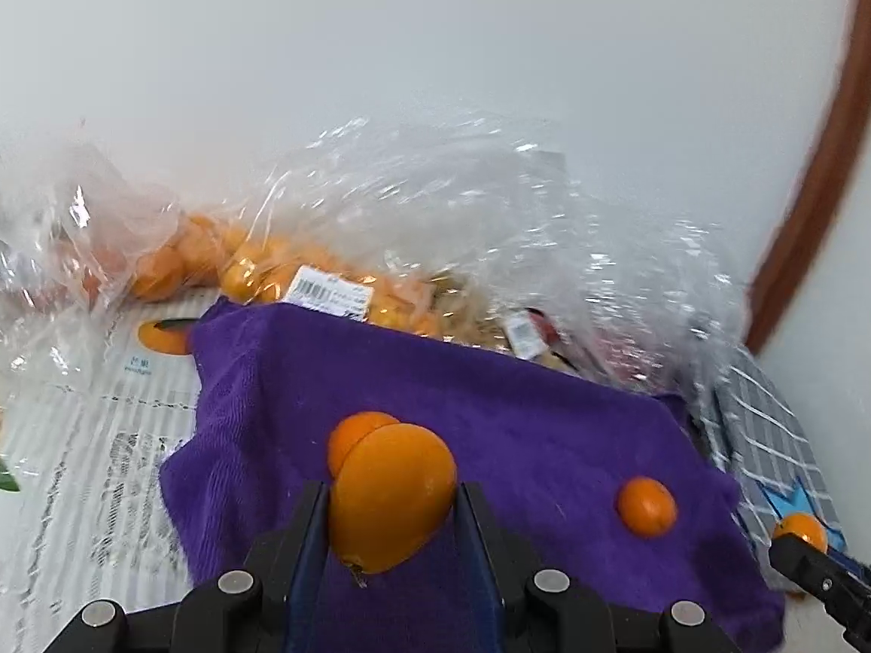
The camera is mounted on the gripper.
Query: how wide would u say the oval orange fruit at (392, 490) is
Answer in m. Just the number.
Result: 0.03
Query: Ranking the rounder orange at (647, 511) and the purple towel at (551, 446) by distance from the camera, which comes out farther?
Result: purple towel
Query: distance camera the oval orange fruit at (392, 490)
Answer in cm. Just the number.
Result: 11
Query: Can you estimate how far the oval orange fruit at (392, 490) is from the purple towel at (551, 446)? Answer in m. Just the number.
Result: 0.23
